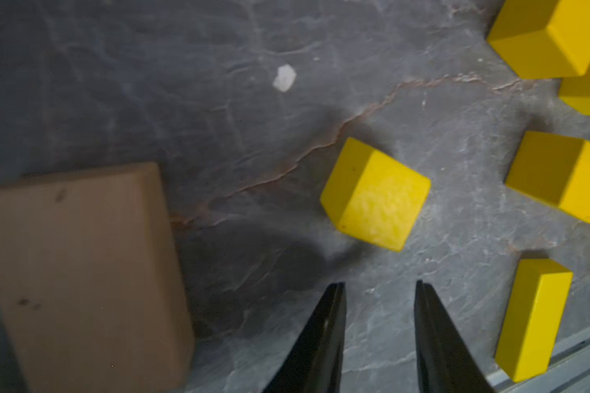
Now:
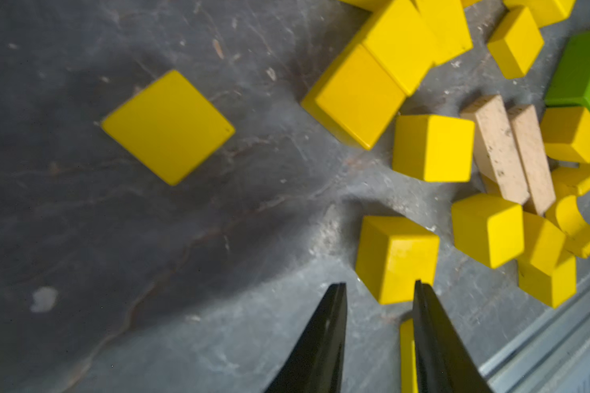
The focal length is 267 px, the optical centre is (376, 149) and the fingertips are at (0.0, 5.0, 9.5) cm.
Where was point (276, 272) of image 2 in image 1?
[449, 150]
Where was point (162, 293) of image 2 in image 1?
[366, 122]
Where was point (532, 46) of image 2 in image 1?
out of view
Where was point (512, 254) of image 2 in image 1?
out of view
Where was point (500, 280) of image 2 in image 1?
out of view
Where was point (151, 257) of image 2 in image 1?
[369, 82]
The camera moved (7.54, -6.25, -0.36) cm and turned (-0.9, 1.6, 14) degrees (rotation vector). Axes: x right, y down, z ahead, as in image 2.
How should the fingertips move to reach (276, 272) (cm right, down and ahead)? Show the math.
Match in image 1: (449, 150)
Lens distortion: small
Without the rotation = (449, 150) rotated by (0.9, -1.6, -14) degrees = (439, 129)
Shift in x = 439 - 276 = 163 px
Pixels from centre = 439 - 376 = 63 px
Depth = (focal length * move right - pixels from centre * move ahead) / shift = (267 * 7.54 - 63 * (-0.36)) / 163 = (2013.18 - (-22.68)) / 163 = 2035.86 / 163 = 12.5 cm
Right of the camera: about -4.7 cm
Down from the camera: about 5.4 cm
From the fingertips = (right, down, depth) - fingertips = (-4.7, 5.4, 12.5) - (0.0, 5.0, 9.5) = (-4.7, 0.4, 3.0) cm
Would closing now pinch that exact spot? no
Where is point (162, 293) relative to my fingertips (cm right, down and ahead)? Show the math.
Match in image 1: (366, 122)
Lens distortion: small
Without the rotation = (366, 122) rotated by (0.9, -1.6, -14) degrees = (352, 122)
Shift in x = 352 - 162 = 190 px
Pixels from centre = 352 - 376 = -24 px
Depth = (focal length * move right - pixels from centre * move ahead) / shift = (267 * 7.54 - (-24) * (-0.36)) / 190 = (2013.18 - 8.64) / 190 = 2004.54 / 190 = 10.6 cm
Right of the camera: about -8.5 cm
Down from the camera: about 5.4 cm
From the fingertips = (right, down, depth) - fingertips = (-8.5, 5.4, 10.6) - (0.0, 5.0, 9.5) = (-8.5, 0.4, 1.1) cm
Would closing now pinch that exact spot? no
